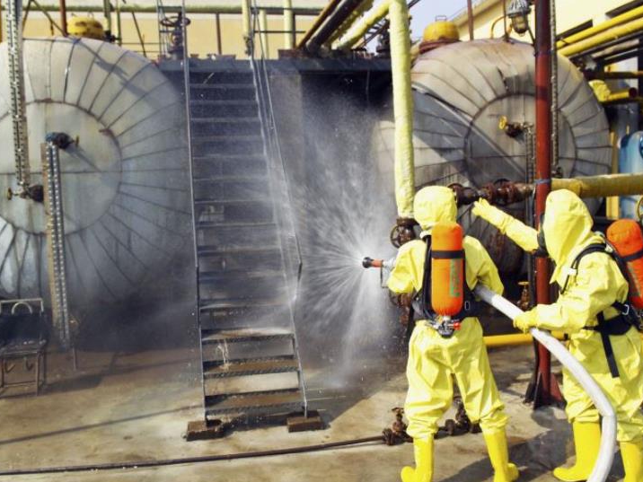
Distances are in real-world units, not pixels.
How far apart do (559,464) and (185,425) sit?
3217 mm

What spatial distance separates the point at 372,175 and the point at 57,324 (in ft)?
14.7

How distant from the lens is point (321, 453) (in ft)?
16.6

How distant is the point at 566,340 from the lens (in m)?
6.26

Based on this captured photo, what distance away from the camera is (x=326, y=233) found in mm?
8747

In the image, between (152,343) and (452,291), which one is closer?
(452,291)

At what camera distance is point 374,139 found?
8.65 meters

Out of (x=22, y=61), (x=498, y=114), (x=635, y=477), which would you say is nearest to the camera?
(x=635, y=477)

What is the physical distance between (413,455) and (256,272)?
9.01ft

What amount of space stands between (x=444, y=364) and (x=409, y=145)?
2626mm

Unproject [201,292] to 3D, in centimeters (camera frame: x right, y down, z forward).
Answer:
(-138, 59, 705)

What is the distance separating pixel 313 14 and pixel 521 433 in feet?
40.4

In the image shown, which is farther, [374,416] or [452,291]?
[374,416]

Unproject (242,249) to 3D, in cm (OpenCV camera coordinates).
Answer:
(-89, 10, 693)

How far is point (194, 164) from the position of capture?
312 inches

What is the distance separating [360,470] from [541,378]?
2.13m

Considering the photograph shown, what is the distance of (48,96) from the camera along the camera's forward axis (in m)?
7.50

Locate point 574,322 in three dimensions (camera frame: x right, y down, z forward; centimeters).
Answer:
(159, 52, 394)

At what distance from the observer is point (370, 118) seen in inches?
362

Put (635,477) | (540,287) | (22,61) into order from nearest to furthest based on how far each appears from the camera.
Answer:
(635,477)
(540,287)
(22,61)

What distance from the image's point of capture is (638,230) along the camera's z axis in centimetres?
431

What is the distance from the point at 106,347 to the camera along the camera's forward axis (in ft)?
27.6

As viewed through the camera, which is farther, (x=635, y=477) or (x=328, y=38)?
(x=328, y=38)
